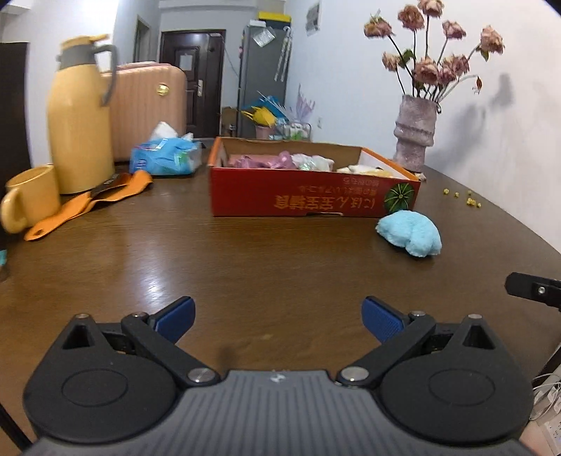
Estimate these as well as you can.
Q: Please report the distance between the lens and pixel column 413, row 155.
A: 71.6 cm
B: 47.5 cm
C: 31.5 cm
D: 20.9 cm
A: A: 71.6 cm
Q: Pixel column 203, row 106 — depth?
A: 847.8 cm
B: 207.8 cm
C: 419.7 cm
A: C: 419.7 cm
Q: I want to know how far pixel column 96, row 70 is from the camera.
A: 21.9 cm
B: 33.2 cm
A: B: 33.2 cm
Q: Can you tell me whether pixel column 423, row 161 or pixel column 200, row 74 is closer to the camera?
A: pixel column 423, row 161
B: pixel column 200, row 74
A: A: pixel column 423, row 161
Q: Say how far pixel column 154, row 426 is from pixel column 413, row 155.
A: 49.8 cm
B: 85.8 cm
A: B: 85.8 cm
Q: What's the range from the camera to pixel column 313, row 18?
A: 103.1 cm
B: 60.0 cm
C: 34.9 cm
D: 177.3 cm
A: D: 177.3 cm
